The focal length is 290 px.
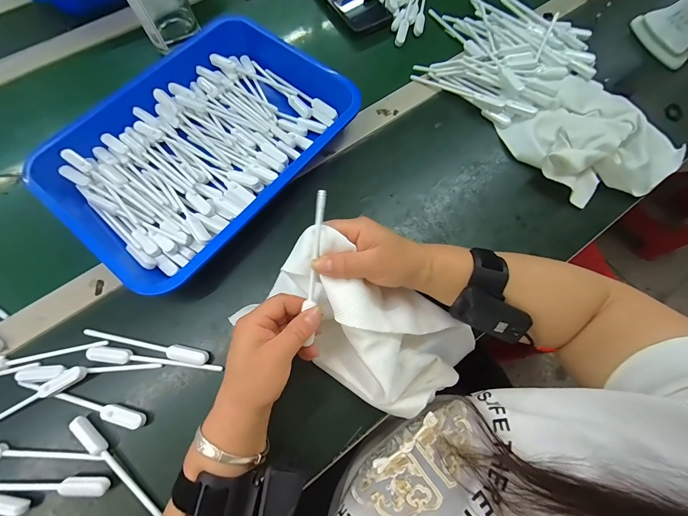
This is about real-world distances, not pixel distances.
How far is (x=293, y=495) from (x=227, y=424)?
0.264 feet

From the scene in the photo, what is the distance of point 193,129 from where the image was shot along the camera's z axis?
1.301 feet

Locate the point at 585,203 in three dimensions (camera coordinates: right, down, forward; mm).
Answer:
(317, -71, 382)

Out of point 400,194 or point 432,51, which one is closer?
point 400,194

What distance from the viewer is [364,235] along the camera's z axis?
26.4cm

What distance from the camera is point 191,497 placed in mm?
223

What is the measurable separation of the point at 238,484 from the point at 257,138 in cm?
38.0

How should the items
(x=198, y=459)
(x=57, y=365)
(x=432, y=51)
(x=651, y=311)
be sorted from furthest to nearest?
(x=432, y=51)
(x=57, y=365)
(x=651, y=311)
(x=198, y=459)

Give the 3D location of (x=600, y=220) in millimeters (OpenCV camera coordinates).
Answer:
(340, -50, 385)

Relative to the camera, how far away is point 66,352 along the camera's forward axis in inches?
12.41

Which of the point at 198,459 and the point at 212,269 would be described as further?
the point at 212,269

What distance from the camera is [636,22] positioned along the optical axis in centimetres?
50.2

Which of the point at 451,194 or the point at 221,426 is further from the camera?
the point at 451,194

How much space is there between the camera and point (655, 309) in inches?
10.54

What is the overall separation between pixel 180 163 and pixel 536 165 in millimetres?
469

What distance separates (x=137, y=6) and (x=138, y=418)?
52.5cm

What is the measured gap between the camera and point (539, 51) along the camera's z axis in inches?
17.47

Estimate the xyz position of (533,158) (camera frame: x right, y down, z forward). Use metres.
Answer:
(0.253, -0.132, 0.389)

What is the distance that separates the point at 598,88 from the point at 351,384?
55.3 centimetres

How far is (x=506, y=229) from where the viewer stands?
38.5cm

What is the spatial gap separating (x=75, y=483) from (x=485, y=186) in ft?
1.83

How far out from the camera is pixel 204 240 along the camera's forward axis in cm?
32.2

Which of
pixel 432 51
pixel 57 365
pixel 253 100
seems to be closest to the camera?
pixel 57 365
